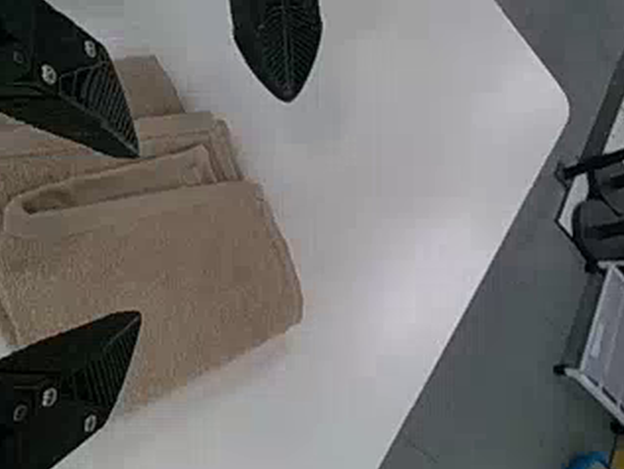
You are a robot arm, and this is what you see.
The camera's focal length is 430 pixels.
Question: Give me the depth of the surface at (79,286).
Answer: Approximately 0.265 m.

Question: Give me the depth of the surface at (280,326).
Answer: Approximately 0.320 m.

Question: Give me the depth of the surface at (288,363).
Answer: Approximately 0.343 m.

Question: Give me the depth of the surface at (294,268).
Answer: Approximately 0.334 m.

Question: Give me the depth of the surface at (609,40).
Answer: Approximately 2.455 m.

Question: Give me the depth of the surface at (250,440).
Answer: Approximately 0.317 m.

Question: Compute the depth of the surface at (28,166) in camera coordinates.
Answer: That's 0.260 m.

